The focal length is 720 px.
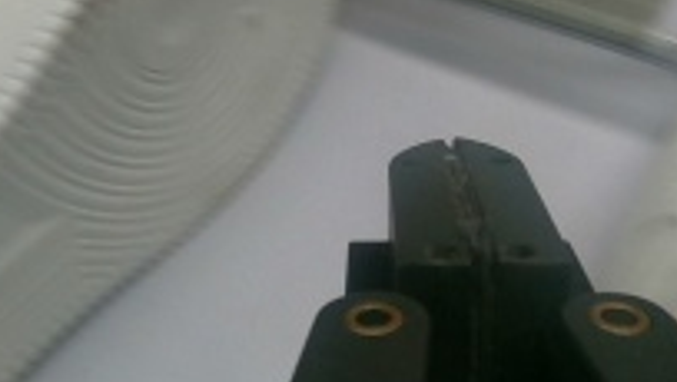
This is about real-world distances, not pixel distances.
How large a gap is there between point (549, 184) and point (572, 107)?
3.7 centimetres

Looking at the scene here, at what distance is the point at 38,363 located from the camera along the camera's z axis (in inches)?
10.04

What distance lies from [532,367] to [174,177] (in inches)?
7.62

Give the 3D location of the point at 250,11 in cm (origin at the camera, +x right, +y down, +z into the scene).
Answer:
(-3.0, -6.2, 24.8)

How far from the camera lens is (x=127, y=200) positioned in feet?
0.79

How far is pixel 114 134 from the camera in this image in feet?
0.74

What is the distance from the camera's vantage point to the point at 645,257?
0.18m

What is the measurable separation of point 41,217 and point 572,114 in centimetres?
19.2

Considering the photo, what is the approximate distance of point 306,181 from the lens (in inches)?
11.01

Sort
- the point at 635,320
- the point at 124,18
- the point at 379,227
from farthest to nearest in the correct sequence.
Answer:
the point at 379,227, the point at 124,18, the point at 635,320

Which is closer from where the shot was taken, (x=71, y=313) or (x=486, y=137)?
(x=71, y=313)

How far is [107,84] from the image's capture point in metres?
0.22

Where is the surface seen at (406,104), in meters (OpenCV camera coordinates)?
(0.028, -0.035, 0.292)

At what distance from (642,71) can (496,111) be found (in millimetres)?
63

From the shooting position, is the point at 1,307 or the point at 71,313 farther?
the point at 71,313

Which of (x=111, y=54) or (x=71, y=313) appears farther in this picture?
(x=71, y=313)

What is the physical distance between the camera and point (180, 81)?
237 millimetres

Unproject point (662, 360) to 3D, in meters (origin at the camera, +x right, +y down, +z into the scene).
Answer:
(0.029, 0.015, 0.063)

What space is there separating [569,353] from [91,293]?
212 millimetres

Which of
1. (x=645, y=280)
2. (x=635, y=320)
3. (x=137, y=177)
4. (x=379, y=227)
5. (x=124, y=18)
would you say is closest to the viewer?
(x=635, y=320)

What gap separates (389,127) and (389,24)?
0.06 metres

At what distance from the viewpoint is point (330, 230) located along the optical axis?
0.872 feet

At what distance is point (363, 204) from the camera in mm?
270
